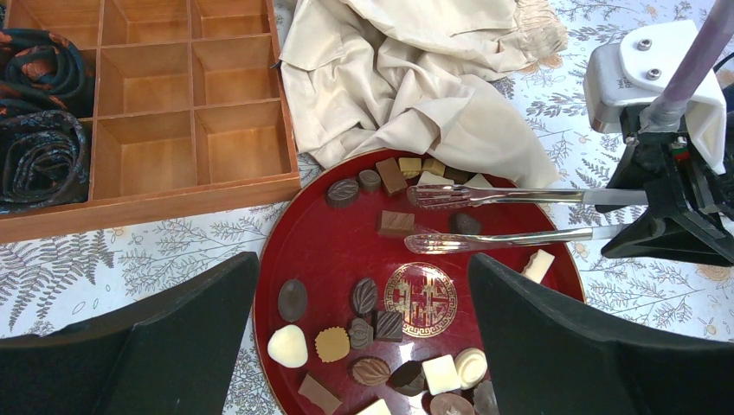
1. If we drive the gripper forward 4 centimeters, do the fingertips stop short of the point where they'd be even with the cream-white chocolate at x=470, y=362?
Nope.
2. Would the gripper's fingertips pass the cloth at x=47, y=82 on a forward move of 50 centimeters?
Yep.
3. Horizontally in the image, is the cloth at x=47, y=82 on the left or the right of the cream-white chocolate at x=470, y=362?
Left.
4. After the gripper moves 30 centimeters in its pointing direction, are the fingertips short of the point level with the red plate at x=327, y=250?
Nope.
5. To put the red plate at x=327, y=250 where the cloth at x=47, y=82 is, should it go right or left in the photo?
Left.
6. With respect to the cloth at x=47, y=82, does the red plate at x=327, y=250 appear down or up in the frame?
Down.
